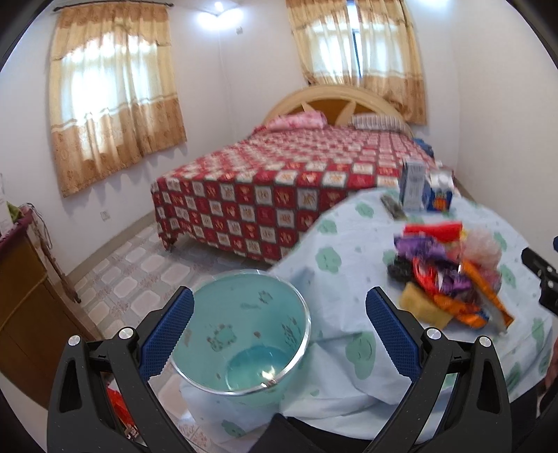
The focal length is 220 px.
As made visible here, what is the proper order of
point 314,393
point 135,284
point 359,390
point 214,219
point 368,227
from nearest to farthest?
point 359,390
point 314,393
point 368,227
point 214,219
point 135,284

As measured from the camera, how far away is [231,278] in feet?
1.246

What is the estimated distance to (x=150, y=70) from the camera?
1499mm

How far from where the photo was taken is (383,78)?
6.074ft

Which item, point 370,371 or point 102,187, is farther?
point 102,187

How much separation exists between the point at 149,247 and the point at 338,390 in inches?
73.42

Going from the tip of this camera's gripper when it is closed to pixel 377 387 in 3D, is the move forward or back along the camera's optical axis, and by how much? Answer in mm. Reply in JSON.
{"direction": "forward", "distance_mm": 46}

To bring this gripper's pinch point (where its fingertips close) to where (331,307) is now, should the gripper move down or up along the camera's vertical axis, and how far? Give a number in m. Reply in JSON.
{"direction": "down", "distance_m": 0.074}

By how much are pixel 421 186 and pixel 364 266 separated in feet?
0.945

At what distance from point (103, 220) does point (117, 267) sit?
50.4cm

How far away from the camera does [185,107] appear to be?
211.8 centimetres

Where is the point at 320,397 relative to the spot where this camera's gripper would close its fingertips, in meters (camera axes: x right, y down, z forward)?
(0.051, 0.173, 0.072)

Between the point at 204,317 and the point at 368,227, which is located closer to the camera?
the point at 204,317

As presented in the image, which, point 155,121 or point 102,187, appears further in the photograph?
point 155,121

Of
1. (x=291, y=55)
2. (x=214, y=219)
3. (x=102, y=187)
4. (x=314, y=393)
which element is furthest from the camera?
(x=291, y=55)

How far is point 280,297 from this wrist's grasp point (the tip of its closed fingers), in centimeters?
25.3

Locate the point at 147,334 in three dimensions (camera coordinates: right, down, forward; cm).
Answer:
(-5.3, 4.2, 6.7)

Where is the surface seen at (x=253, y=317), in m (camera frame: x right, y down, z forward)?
(-0.055, 0.185, 0.423)

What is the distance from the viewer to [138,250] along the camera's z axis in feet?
5.236

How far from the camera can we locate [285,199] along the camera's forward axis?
858 millimetres

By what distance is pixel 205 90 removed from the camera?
7.561ft

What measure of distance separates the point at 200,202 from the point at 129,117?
139.3 cm

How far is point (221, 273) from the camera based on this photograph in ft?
4.197

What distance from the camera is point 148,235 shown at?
1.796 meters

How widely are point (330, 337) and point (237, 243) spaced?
93.1 centimetres

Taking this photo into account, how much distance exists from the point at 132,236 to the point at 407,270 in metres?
2.297

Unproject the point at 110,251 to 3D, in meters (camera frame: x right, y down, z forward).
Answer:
(-1.634, 0.218, 1.598)
